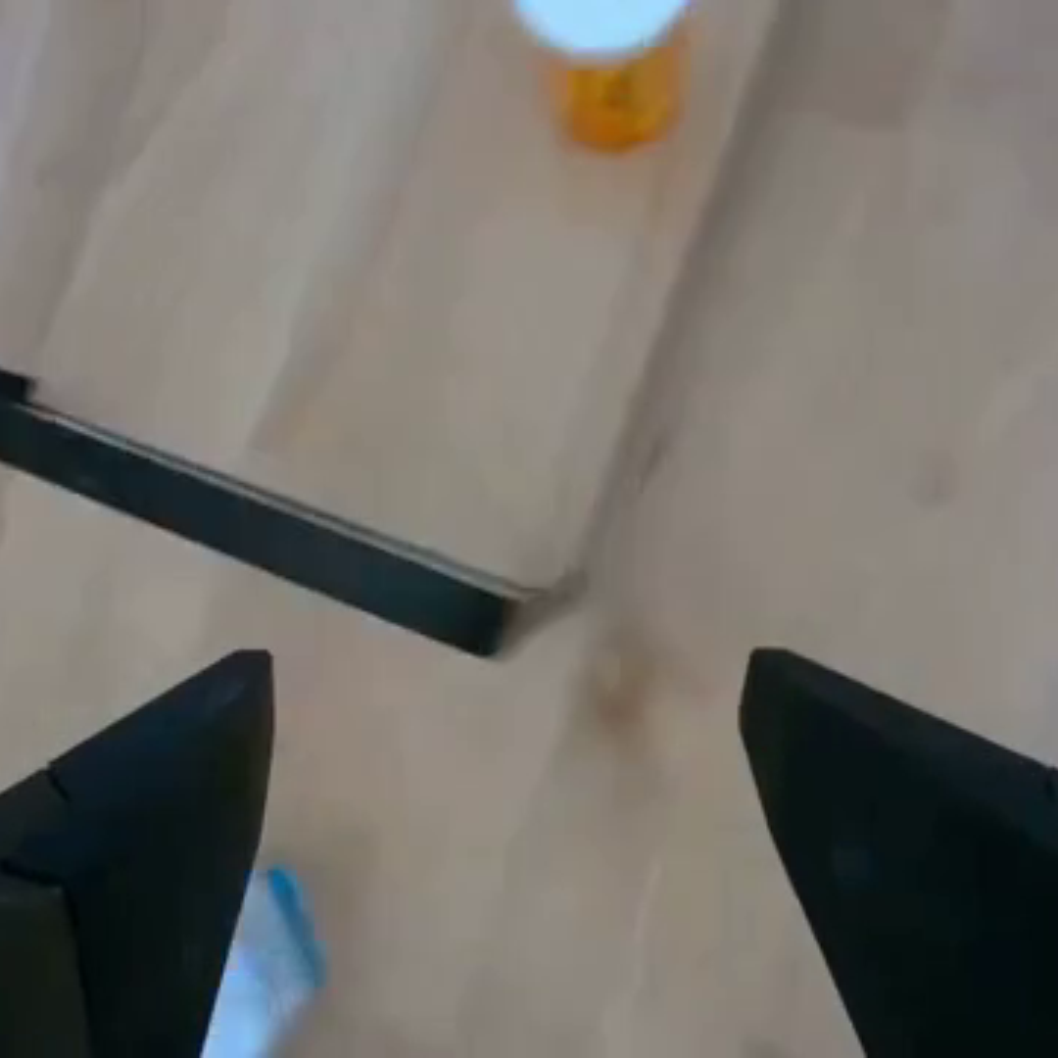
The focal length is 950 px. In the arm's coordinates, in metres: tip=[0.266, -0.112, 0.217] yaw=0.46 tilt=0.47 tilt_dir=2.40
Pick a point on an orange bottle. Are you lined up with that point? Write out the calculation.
Orange bottle: pixel (595, 57)
Where the gripper would land: (568, 651)
Gap right in the image ≈ 0.013 m
Gap up in the image ≈ 0.148 m
Image right, in the arm's axes = (cos(yaw), sin(yaw)) = (cos(0.46), sin(0.46)) = (0.896, 0.444)
Image up, in the arm's axes = (-sin(yaw), cos(yaw)) = (-0.444, 0.896)
Move = gap right · image right + gap up · image up = 0.013 · (0.896, 0.444) + 0.148 · (-0.444, 0.896) = (-0.054, 0.138) m
New position = tip + move = (0.266, -0.112) + (-0.054, 0.138) = (0.212, 0.026) m
Length of the move = √((-0.054)² + 0.138²) = 0.148 m
Lined up (within 0.02 m)? 0.148 ≥ 0.02, so no
